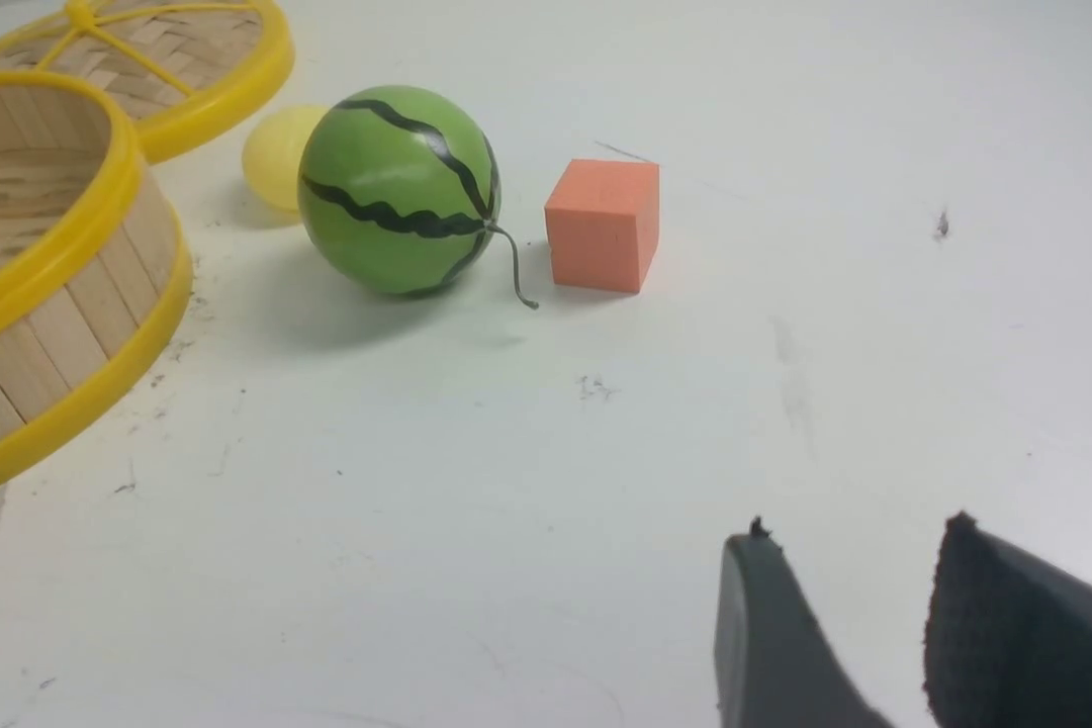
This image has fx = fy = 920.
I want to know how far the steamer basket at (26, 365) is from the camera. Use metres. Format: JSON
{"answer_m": 0.311}

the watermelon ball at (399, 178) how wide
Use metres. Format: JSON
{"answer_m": 0.074}

